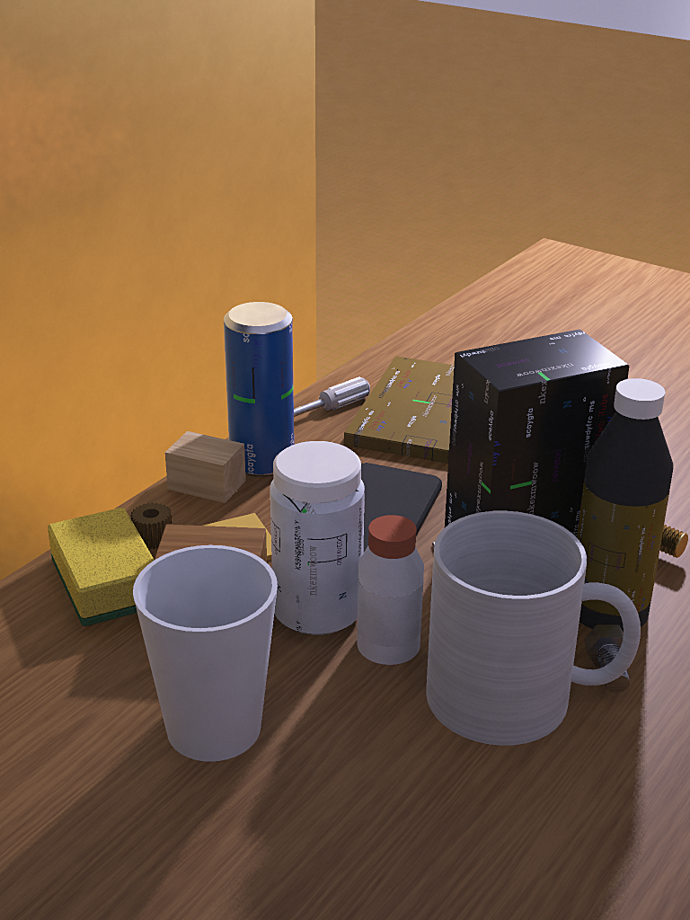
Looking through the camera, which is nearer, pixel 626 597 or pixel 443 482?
pixel 626 597

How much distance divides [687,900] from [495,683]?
15.6 cm

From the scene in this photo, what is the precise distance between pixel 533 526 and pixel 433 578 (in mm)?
76

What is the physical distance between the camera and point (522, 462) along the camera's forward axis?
82.1 centimetres

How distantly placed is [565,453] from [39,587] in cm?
37.9

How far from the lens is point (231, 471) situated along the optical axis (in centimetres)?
98.6

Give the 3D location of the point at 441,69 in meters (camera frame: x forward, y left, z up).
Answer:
(4.700, -0.360, 1.456)

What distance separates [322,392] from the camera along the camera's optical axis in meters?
1.111

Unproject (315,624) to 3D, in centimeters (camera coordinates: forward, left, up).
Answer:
(83.6, 1.9, -10.9)

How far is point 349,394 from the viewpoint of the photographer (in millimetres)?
1116

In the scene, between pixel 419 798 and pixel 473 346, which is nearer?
pixel 419 798

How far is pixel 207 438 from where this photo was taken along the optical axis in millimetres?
1004

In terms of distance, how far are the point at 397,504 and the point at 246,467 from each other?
0.130 meters

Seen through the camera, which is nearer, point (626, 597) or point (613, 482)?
point (626, 597)

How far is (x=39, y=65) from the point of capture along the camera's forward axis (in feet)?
4.007

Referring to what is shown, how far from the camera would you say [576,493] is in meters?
0.855

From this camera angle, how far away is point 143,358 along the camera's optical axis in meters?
1.483
